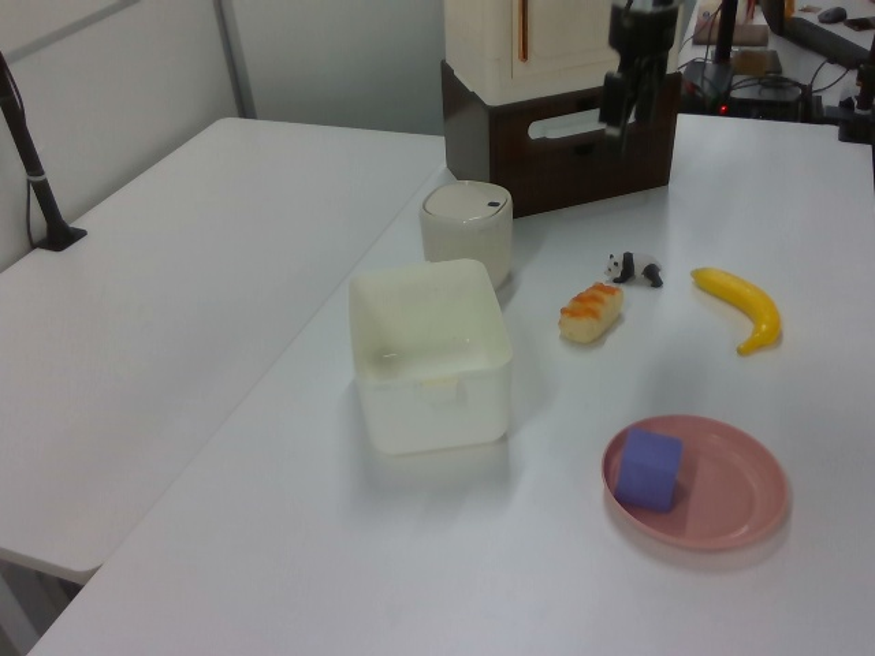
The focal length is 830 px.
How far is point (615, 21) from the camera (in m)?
0.936
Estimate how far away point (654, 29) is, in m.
0.919
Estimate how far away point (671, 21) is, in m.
0.923
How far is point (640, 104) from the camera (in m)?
1.060
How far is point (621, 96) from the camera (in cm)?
94.1
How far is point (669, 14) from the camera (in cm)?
92.0
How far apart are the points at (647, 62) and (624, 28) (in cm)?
6.6
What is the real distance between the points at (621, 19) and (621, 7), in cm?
2.4
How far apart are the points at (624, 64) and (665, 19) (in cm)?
6.5
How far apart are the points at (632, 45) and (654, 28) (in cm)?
3.0
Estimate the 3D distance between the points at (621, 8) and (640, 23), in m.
0.036
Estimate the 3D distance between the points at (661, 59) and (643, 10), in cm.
12.7
